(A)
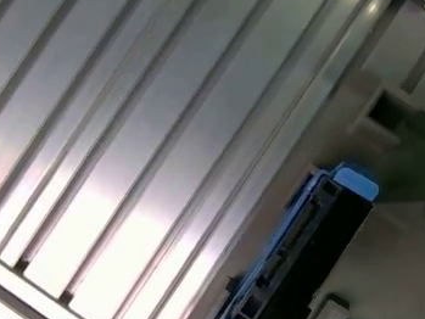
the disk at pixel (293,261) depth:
0.180 m
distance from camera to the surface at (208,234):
0.341 m
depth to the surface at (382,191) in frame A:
0.322 m
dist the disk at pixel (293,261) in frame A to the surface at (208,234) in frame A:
0.165 m
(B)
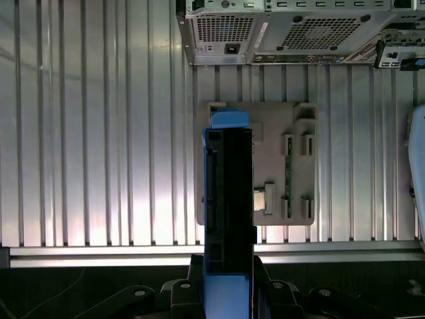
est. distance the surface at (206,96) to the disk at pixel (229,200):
0.377 m
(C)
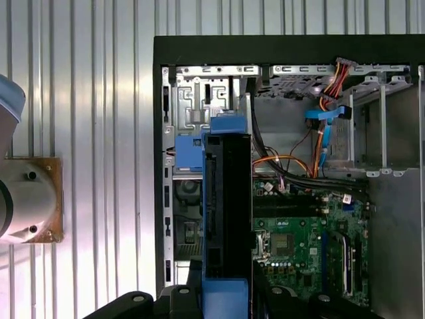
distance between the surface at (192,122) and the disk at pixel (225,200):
0.208 m
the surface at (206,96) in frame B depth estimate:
0.468 m
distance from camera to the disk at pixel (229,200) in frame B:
0.117 m
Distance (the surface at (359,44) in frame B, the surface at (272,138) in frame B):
0.190 m
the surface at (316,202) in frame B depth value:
0.473 m
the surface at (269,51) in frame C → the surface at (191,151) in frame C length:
0.154 m
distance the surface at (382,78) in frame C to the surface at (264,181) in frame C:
0.232 m
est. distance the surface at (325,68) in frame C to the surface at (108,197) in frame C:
0.417 m
